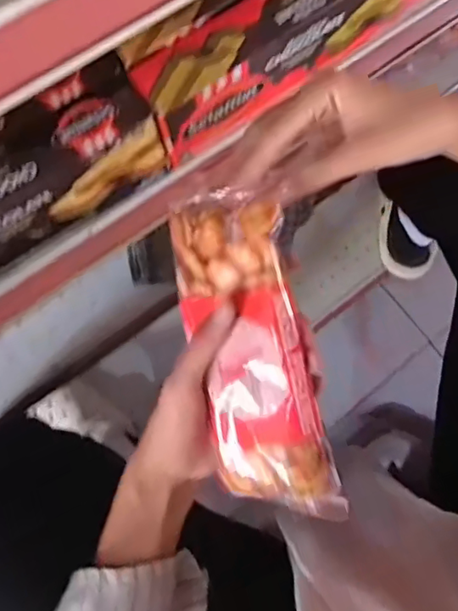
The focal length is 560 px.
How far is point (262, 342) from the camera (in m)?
0.311
